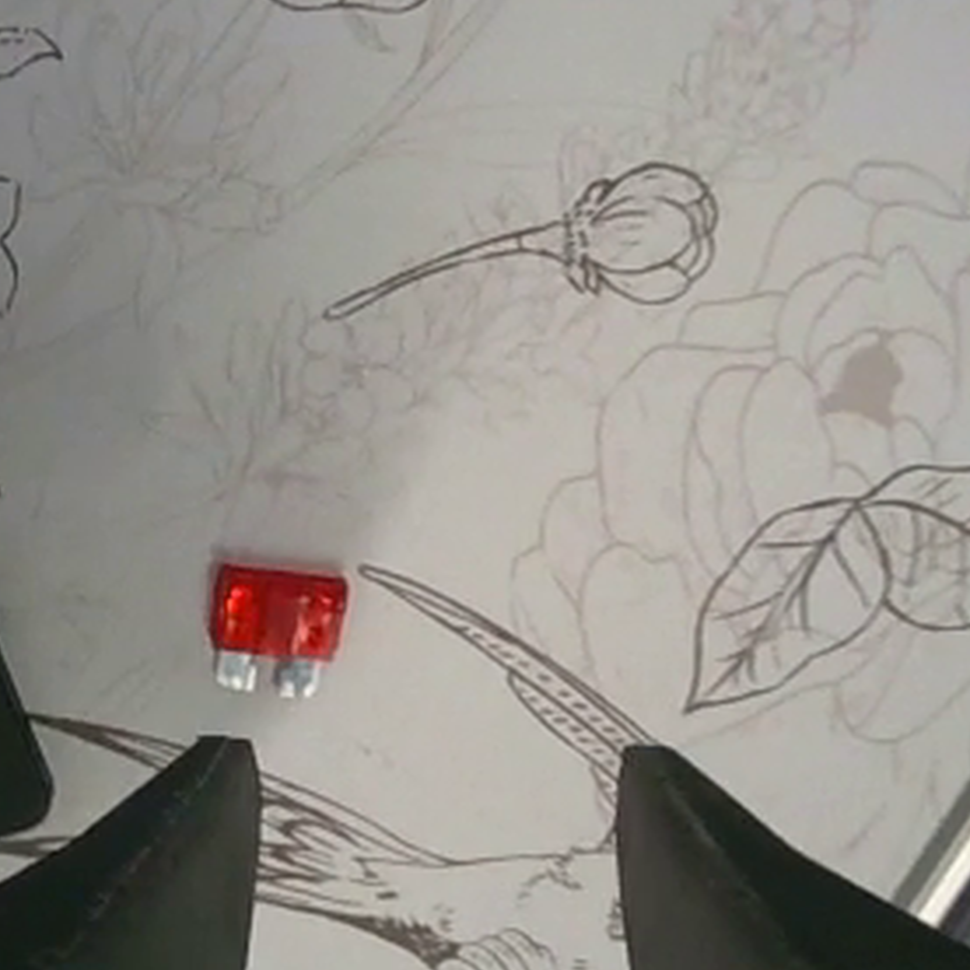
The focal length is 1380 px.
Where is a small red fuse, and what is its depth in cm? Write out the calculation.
Location: (281, 618)
Edge pixels: (213, 623), (338, 638)
Size in pixels = √((338 - 213)² + (638 - 623)²) = 126 px
Actual size ≈ 1.8 cm
Distance = focal length × actual size / size in pixels = 1380 × 1.8 / 126 = 19.7 cm
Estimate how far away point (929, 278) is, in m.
0.200
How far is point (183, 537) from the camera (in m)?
0.193
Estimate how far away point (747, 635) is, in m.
0.215
